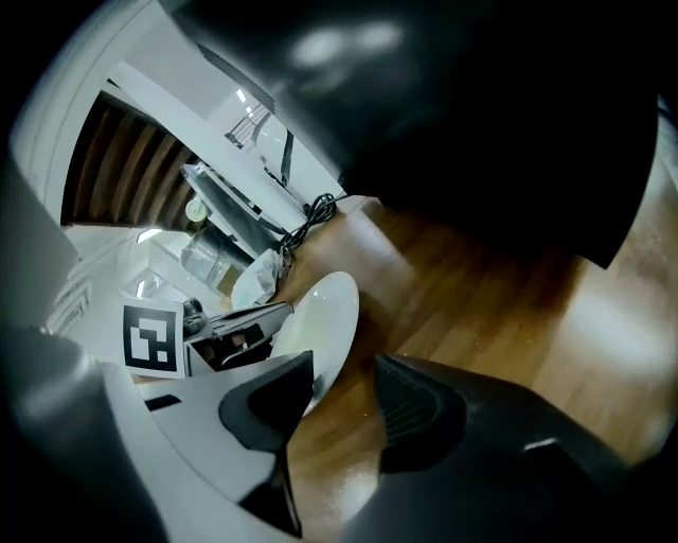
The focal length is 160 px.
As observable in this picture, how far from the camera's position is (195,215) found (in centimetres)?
77.5

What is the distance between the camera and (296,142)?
100.5 cm

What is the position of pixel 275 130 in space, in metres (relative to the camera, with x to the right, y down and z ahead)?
(-0.496, -1.104, 0.939)

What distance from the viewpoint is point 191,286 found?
291.4cm

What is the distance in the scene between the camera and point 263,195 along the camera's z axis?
0.96 m

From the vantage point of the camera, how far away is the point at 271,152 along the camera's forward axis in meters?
1.08

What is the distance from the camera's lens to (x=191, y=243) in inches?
65.65

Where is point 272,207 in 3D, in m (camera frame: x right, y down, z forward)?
(-0.470, -0.470, 1.018)

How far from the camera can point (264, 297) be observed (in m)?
0.33

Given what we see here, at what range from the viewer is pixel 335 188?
1264 mm

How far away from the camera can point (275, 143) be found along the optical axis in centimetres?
100.9
